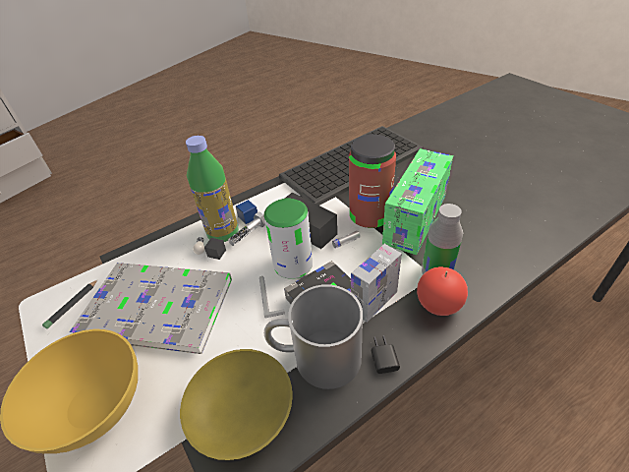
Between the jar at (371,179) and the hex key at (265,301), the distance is two hundred fifty-eight millimetres.
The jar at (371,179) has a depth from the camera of six hundred sixty-two millimetres.
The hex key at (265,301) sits six hundred twenty-nine millimetres from the camera.
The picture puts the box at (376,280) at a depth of five hundred fifty-two millimetres.
